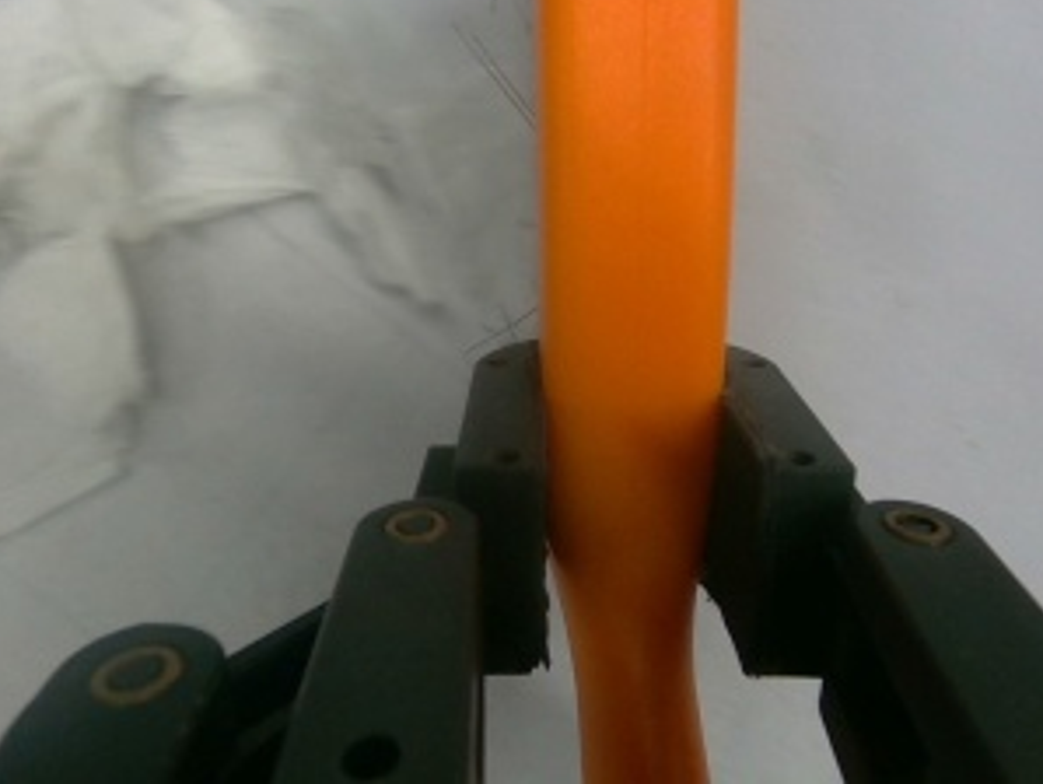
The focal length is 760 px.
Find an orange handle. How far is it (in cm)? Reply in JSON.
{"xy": [638, 15], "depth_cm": 7.9}
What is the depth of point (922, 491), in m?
0.167
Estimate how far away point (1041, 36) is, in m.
0.165
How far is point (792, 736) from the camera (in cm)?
16.5
